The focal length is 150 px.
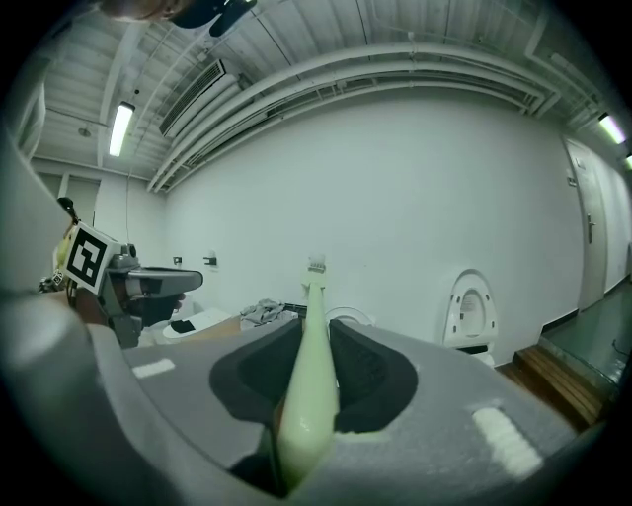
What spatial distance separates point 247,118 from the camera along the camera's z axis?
3.990ft

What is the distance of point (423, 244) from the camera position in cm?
87.3

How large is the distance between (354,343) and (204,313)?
2.000m

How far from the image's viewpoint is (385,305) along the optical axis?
3.149ft

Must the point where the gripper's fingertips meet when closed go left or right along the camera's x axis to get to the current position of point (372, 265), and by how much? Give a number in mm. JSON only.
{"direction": "right", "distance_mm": 399}

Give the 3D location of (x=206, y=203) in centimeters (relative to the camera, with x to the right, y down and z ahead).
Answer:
(-146.8, -61.3, 171.1)

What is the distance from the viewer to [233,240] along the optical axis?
4.874ft

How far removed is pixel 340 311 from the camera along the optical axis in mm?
853

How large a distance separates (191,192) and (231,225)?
53.00 inches

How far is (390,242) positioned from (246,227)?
1296 millimetres

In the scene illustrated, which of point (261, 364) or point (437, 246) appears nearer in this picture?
point (261, 364)

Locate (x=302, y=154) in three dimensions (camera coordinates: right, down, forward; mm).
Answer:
(-118, -826, 1189)

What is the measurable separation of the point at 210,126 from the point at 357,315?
7.538 feet

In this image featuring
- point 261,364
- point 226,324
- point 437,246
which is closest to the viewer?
point 261,364

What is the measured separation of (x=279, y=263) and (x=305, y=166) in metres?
0.857

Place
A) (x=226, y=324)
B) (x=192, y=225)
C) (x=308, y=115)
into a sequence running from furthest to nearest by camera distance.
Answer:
1. (x=192, y=225)
2. (x=308, y=115)
3. (x=226, y=324)

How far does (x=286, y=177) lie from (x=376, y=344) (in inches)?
54.60

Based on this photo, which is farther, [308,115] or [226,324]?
[308,115]

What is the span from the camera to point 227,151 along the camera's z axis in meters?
1.589

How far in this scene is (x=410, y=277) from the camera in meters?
0.904

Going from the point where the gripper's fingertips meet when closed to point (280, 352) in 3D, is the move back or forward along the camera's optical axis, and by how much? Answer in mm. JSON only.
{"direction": "back", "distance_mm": 26}

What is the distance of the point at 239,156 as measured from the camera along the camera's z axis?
1494 mm

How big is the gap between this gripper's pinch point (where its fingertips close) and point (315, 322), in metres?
0.012

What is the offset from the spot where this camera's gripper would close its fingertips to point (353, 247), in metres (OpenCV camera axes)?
(0.269, -0.061, 0.935)

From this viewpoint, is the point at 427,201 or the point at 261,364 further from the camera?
the point at 427,201

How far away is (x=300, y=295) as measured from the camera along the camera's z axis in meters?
1.193

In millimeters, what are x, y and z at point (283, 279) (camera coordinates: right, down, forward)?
(-275, 261, 1251)
